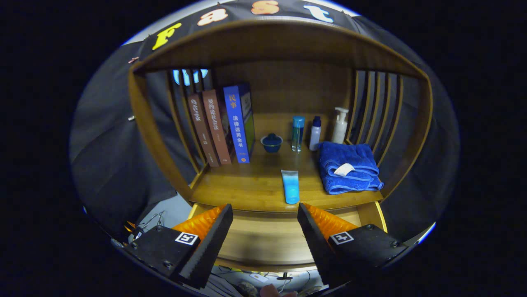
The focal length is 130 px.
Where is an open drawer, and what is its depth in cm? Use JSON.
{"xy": [263, 243], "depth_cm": 29.2}
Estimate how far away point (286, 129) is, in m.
0.519
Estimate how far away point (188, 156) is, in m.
0.326
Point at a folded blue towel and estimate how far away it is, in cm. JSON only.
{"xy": [348, 167], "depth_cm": 29.6}
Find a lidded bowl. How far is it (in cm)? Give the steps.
Location: (271, 142)
Endpoints: (261, 138), (280, 147)
Span in the image = √((280 - 261)² + (147 - 138)²) = 21 px
Physical span ≈ 7.3 cm
Depth = focal length · physical span / span in the image = 130 · 7.3 / 21 = 45.2 cm
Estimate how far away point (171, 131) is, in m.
0.873
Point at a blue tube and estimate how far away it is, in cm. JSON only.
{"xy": [290, 186], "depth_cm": 32.7}
